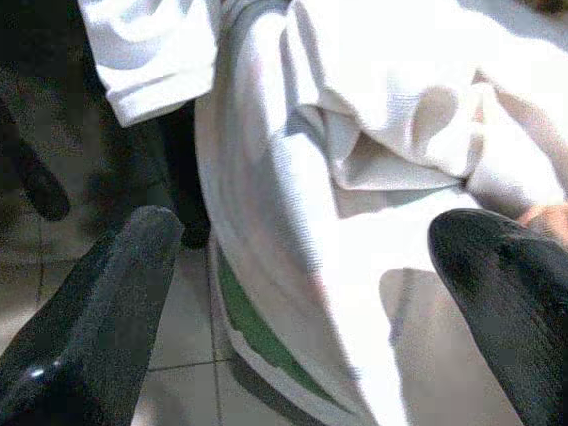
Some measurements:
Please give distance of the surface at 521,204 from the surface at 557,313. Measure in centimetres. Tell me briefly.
About 7.0 centimeters, straight-line.

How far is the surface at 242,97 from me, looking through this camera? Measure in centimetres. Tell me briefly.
14.7 centimeters or so.

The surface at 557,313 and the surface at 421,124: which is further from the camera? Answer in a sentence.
The surface at 421,124 is the more distant one.

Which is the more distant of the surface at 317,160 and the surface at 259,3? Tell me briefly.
the surface at 259,3

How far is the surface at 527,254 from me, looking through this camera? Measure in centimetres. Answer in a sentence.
It's roughly 7.2 centimeters from the lens.

